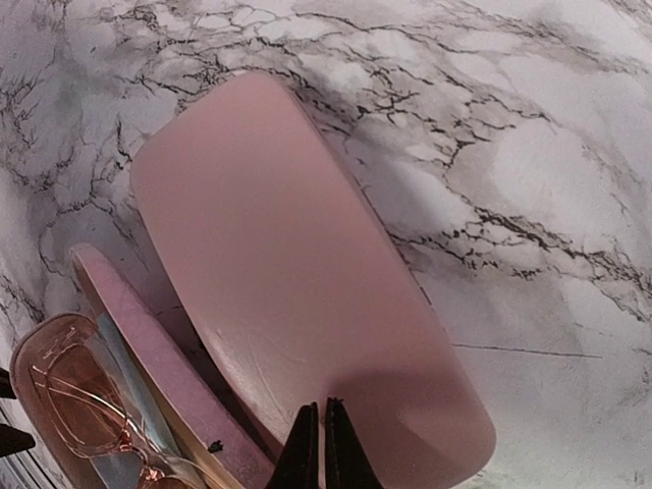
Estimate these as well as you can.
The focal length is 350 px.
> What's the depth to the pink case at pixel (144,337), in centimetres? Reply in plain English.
The distance from the camera to the pink case at pixel (144,337) is 10.2 centimetres.
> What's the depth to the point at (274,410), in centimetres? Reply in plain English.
The distance from the camera to the point at (274,410) is 10.2 centimetres.
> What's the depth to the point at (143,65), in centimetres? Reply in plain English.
The distance from the camera to the point at (143,65) is 16.3 centimetres.
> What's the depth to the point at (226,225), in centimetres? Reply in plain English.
The distance from the camera to the point at (226,225) is 10.9 centimetres.
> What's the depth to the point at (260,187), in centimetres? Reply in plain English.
The distance from the camera to the point at (260,187) is 10.7 centimetres.
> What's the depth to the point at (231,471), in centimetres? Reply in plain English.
The distance from the camera to the point at (231,471) is 8.8 centimetres.
